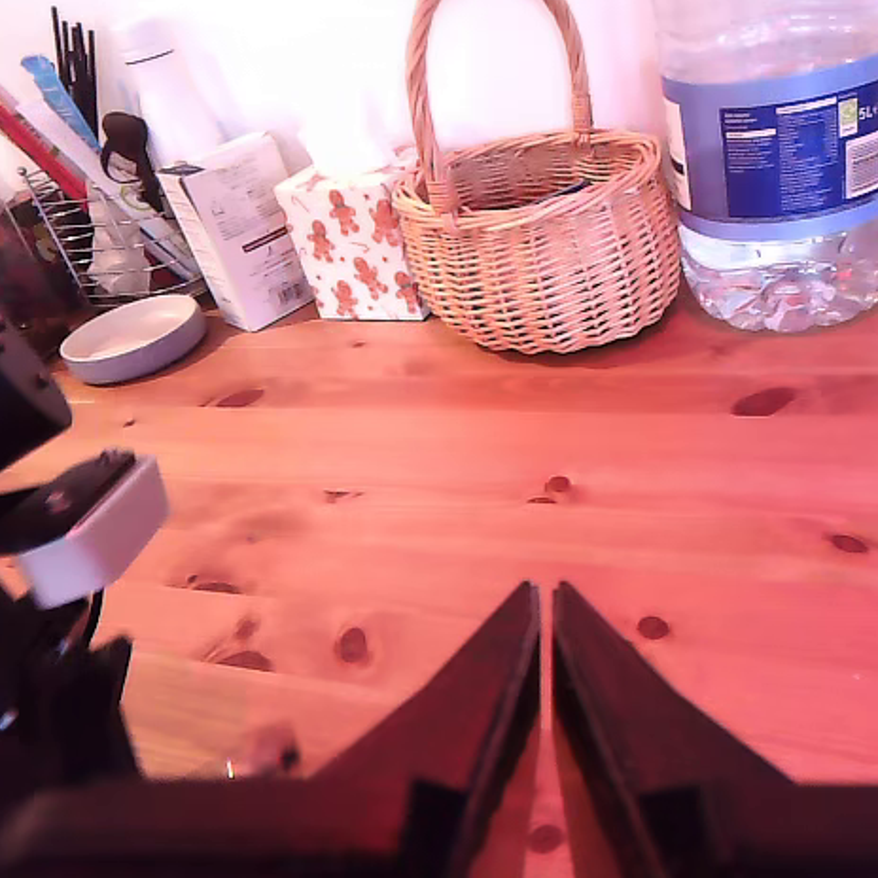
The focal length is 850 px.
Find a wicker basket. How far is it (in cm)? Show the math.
Position in the image: (542, 235)
Endpoints: (419, 161), (659, 161)
Size in the image = 659 - 419 = 240 px
Physical size ≈ 16.4 cm
Depth = focal length · physical size / size in the image = 850 · 16.4 / 240 = 58.1 cm
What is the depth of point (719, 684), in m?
0.368
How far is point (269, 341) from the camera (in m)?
0.779
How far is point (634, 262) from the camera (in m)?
0.594
